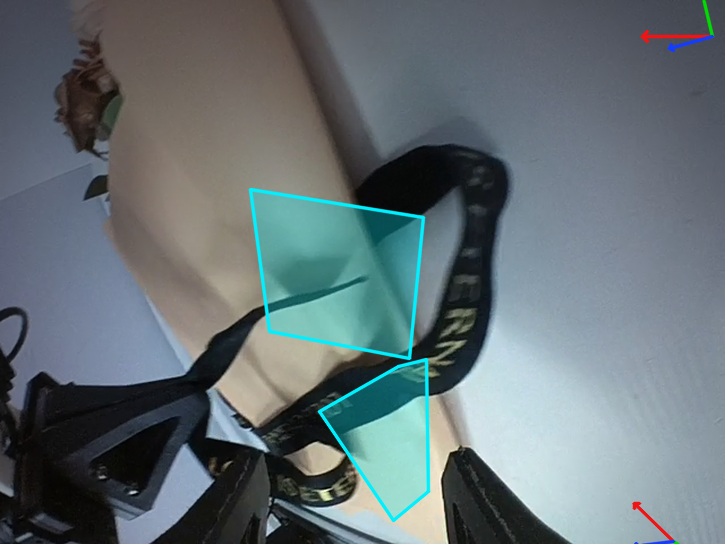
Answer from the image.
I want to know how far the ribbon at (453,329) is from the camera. 98 mm
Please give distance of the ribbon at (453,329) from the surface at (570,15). 86 mm
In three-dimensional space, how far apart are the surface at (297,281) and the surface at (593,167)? 102 mm
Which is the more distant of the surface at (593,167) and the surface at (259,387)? the surface at (259,387)
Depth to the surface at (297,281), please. 138 mm
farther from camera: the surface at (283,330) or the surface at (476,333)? the surface at (283,330)
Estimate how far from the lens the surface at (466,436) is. 167 mm
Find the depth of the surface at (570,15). 71 mm
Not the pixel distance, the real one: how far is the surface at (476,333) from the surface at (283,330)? 89 mm
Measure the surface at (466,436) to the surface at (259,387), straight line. 114 mm
